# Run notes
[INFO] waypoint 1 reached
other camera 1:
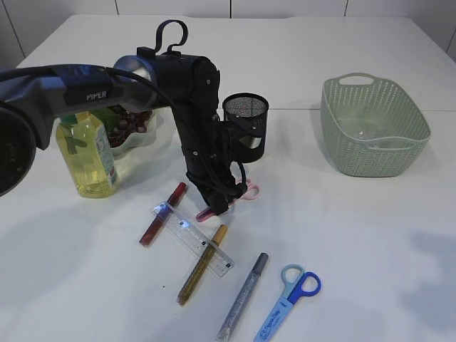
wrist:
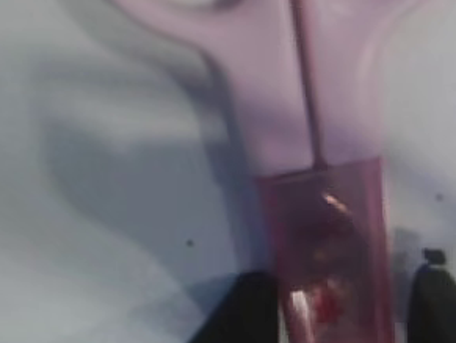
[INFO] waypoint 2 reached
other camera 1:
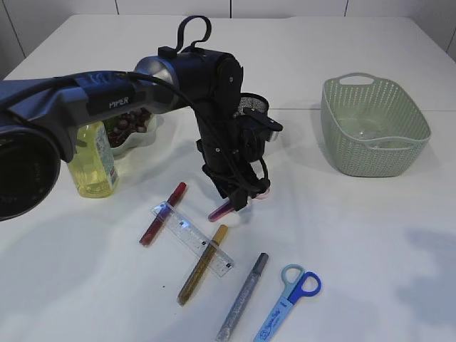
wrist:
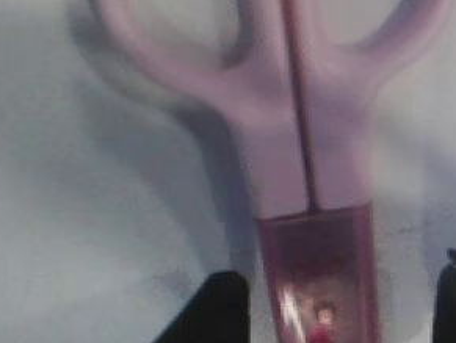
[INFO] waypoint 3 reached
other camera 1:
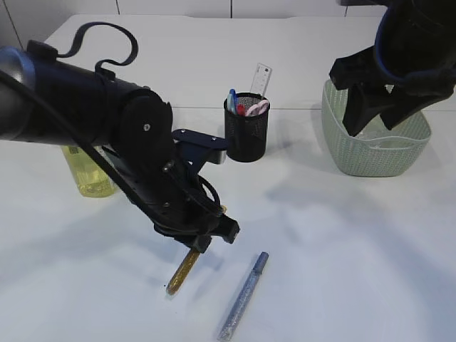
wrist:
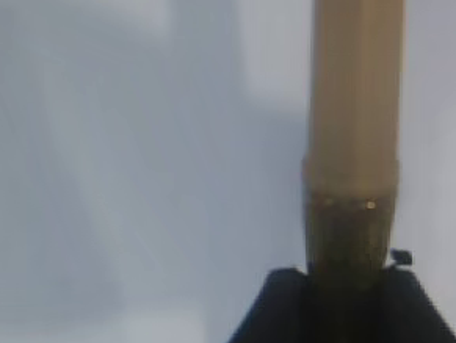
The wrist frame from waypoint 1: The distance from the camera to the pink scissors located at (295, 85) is 106 millimetres.
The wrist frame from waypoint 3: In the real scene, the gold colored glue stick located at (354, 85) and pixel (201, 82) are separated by 68 millimetres, point to point.
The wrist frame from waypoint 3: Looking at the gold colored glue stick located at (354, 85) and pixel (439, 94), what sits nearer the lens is the gold colored glue stick located at (354, 85).
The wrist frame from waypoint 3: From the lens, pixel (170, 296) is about 176 millimetres away.
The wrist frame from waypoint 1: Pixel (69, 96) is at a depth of 110 millimetres.
